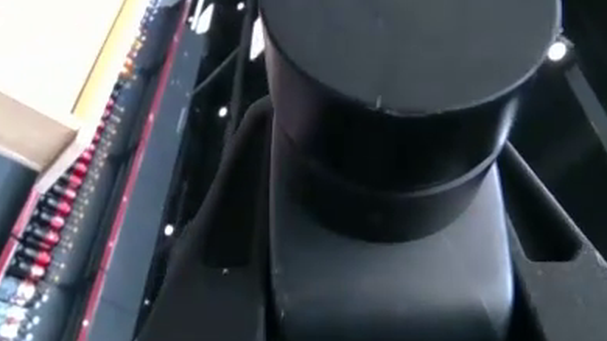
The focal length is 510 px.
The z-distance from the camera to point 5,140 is 701 mm.
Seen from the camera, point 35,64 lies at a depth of 748 mm.
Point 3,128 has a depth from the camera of 685 mm.
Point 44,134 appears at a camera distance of 696 mm.
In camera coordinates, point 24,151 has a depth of 715 mm.
